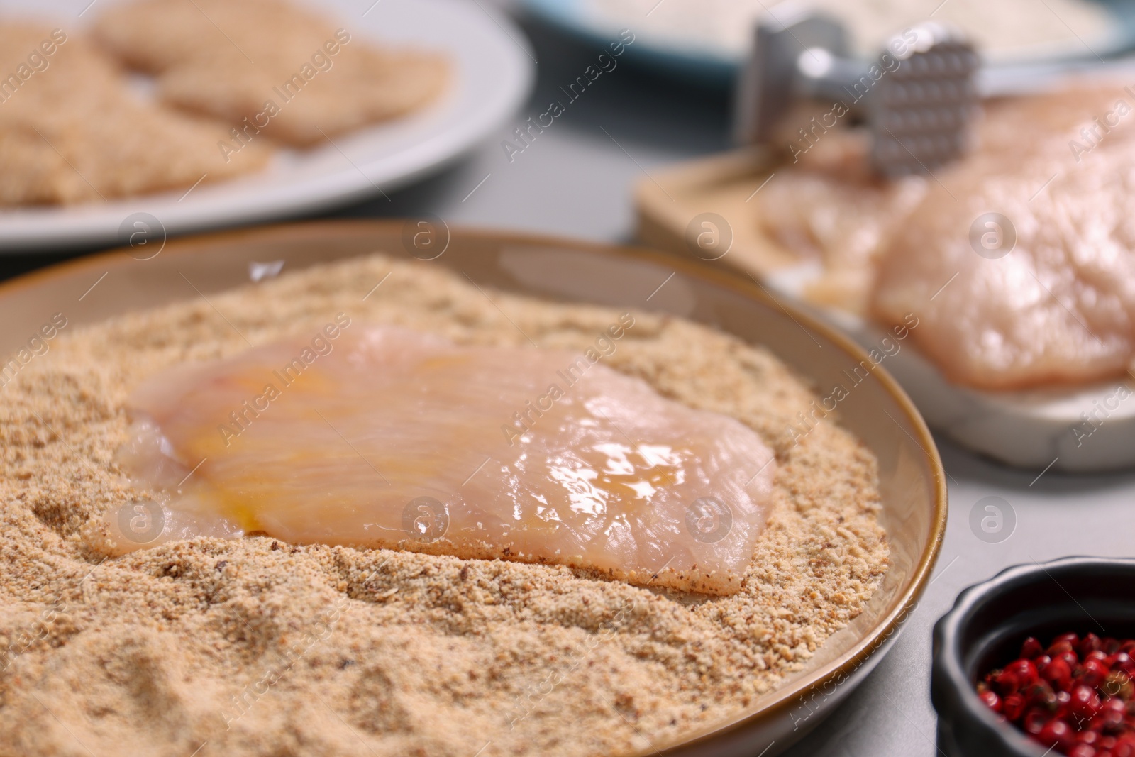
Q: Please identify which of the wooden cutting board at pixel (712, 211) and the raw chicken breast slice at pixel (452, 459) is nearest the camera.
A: raw chicken breast slice
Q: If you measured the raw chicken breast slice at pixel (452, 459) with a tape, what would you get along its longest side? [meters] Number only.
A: 0.133
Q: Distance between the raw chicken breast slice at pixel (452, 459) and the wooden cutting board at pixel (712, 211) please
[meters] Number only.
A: 0.160
